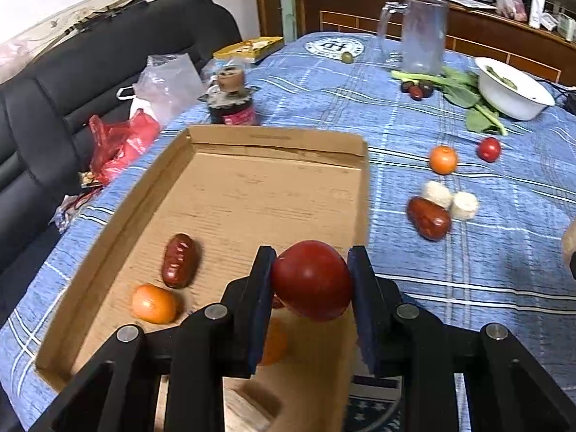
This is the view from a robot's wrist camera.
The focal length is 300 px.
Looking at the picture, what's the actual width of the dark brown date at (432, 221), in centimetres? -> The dark brown date at (432, 221) is roughly 2.8 centimetres across.
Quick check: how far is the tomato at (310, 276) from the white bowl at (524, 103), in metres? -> Taking depth into account, the tomato at (310, 276) and the white bowl at (524, 103) are 0.422 metres apart.
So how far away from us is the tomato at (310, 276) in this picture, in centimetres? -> The camera is separated from the tomato at (310, 276) by 9.8 centimetres.
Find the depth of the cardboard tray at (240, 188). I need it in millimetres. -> The cardboard tray at (240, 188) sits 293 millimetres from the camera.
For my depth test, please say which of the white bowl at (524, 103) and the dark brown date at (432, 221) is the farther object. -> Between the white bowl at (524, 103) and the dark brown date at (432, 221), the one lying at greater depth is the white bowl.
